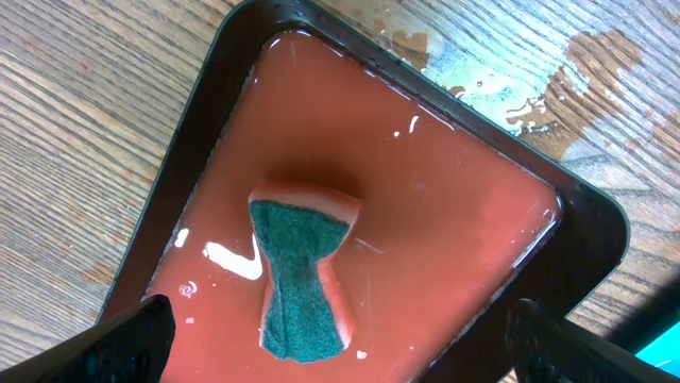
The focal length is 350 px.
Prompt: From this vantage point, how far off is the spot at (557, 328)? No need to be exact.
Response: Approx. 8 centimeters.

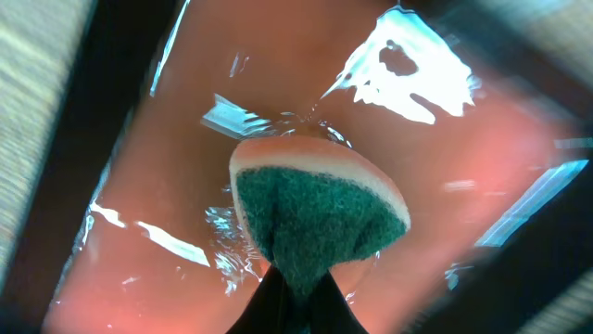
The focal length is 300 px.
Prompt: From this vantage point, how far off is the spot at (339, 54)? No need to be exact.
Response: Approx. 12 centimeters.

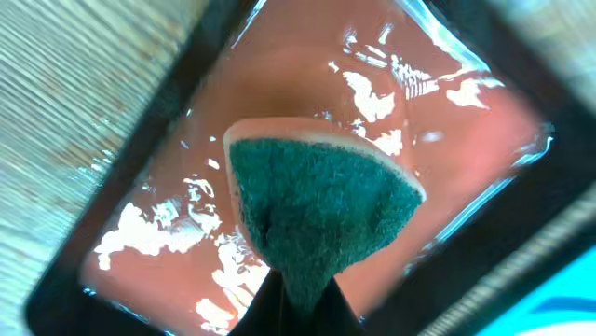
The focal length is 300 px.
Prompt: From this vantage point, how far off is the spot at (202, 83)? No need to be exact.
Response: Approx. 16 centimeters.

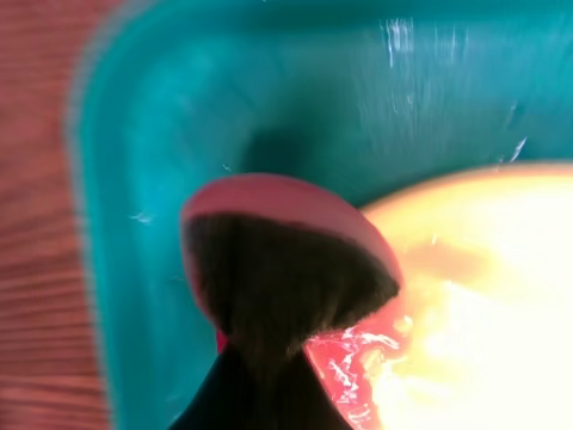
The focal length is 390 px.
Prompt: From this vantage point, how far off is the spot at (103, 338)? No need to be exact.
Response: Approx. 15 centimeters.

